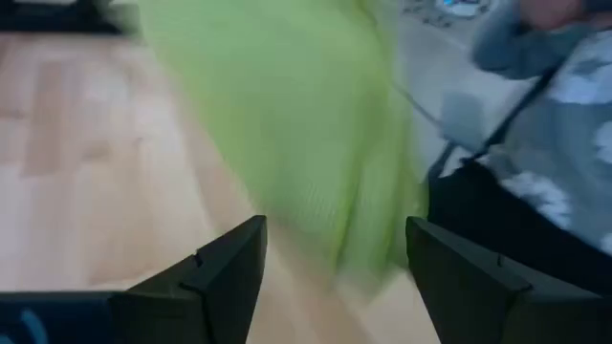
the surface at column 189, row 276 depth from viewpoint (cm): 6.3
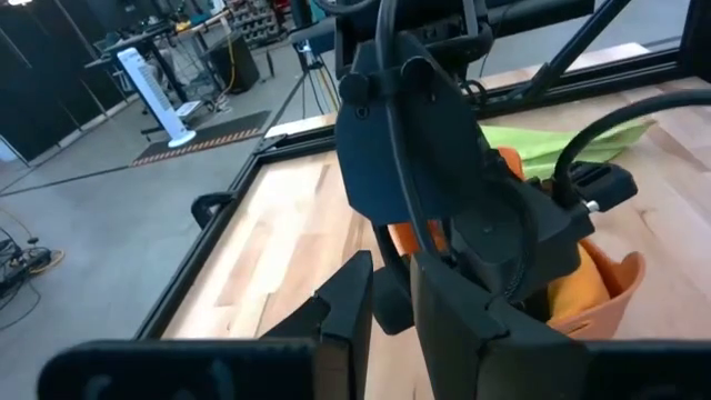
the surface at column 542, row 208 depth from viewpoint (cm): 17.8
